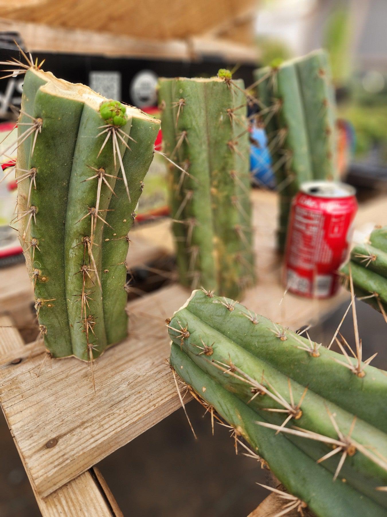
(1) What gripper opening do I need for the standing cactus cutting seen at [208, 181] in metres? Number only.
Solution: 0.077
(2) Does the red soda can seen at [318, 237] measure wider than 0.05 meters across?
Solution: Yes
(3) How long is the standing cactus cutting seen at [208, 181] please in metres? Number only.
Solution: 0.209
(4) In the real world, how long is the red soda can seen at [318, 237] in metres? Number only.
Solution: 0.124
